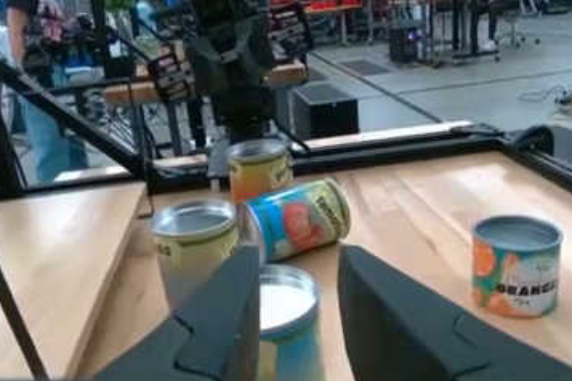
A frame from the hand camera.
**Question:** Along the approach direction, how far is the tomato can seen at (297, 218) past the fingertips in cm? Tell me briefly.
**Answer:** Something like 36 cm.

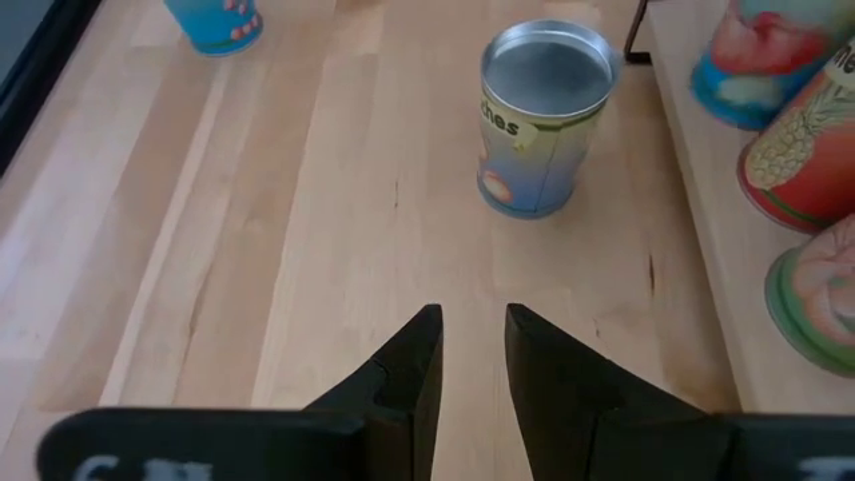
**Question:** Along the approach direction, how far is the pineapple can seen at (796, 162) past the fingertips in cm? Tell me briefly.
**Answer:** Something like 11 cm.

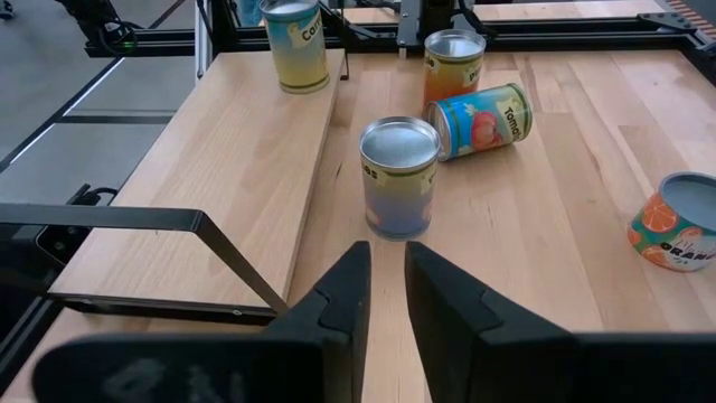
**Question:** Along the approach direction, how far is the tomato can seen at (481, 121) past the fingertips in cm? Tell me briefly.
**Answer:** Something like 29 cm.

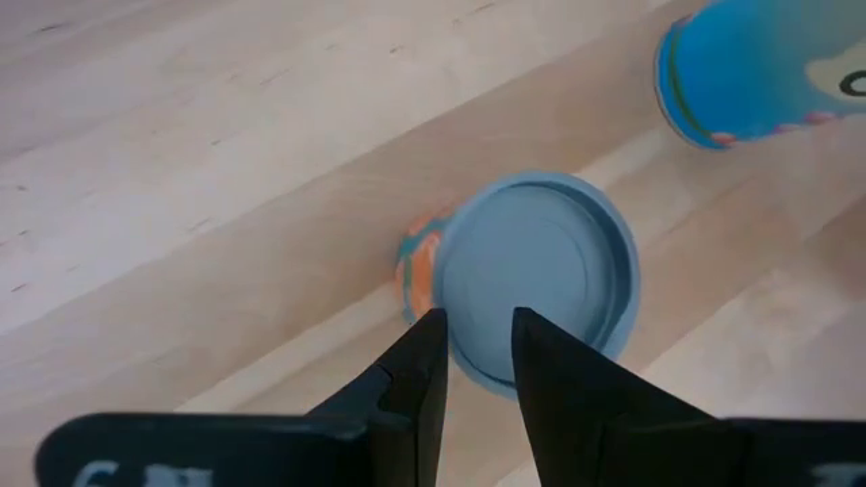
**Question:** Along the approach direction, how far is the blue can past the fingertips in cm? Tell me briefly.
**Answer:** Something like 8 cm.

